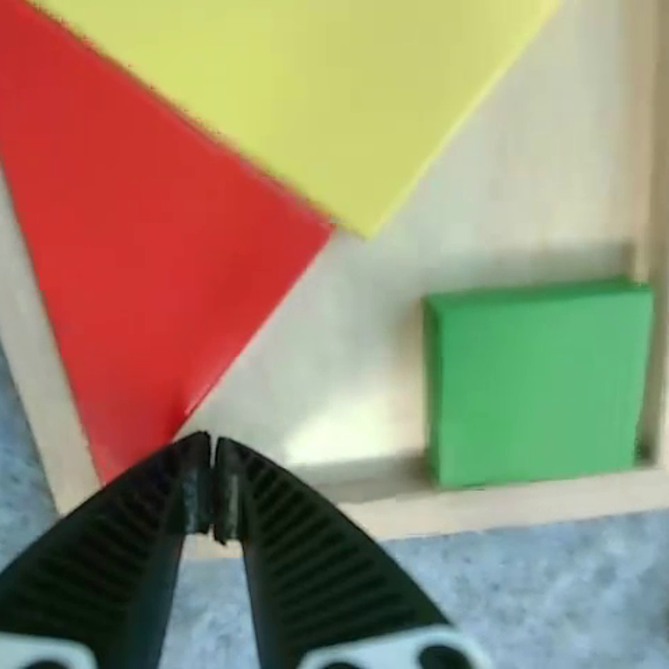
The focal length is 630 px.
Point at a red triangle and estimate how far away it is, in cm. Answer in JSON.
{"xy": [166, 250], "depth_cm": 10.5}
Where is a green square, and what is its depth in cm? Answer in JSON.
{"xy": [535, 368], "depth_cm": 10.8}
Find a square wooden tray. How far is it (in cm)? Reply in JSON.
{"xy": [556, 184], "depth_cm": 10.4}
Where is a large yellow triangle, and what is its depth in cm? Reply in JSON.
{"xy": [340, 94], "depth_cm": 9.4}
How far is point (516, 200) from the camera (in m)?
0.105
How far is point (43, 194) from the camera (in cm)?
10.0
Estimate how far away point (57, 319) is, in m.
0.108
